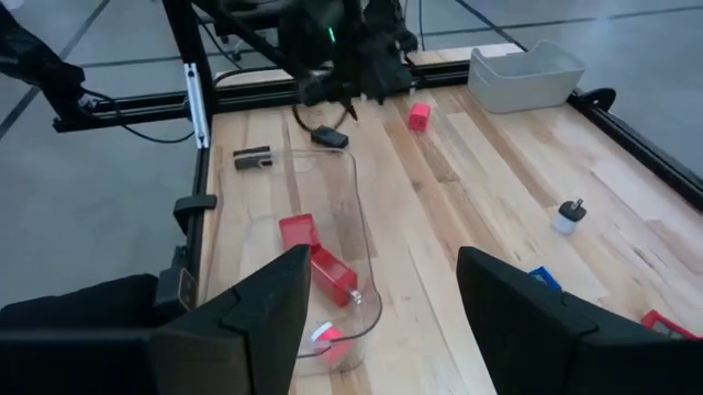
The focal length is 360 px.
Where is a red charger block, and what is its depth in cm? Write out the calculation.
Location: (421, 109)
Endpoints: (416, 130), (422, 103)
Size in pixels = √((422 - 416)² + (130 - 103)²) = 28 px
Physical size ≈ 5.2 cm
Distance from the camera = focal length × physical size / size in pixels = 360 × 5.2 / 28 = 66.9 cm
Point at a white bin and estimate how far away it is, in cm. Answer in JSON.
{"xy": [521, 81], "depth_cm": 66.5}
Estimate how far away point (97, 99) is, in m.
0.694
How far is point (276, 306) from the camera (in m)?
0.073
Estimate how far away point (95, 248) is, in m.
1.574
